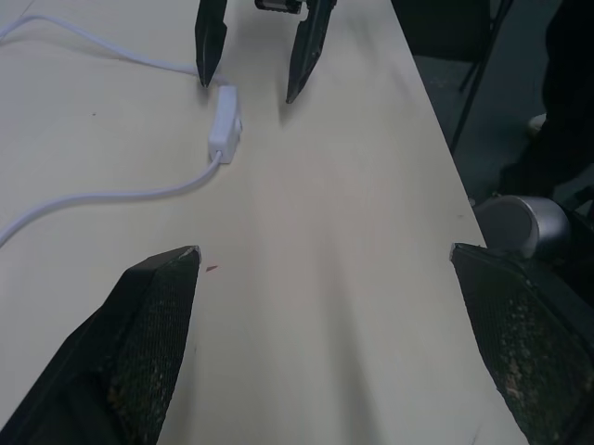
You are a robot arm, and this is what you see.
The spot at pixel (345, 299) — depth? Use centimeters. 19.9
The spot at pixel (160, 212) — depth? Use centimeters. 22.9
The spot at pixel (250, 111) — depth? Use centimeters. 28.6
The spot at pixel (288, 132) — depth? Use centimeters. 27.4
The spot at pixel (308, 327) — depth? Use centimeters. 19.0
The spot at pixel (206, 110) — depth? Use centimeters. 28.6
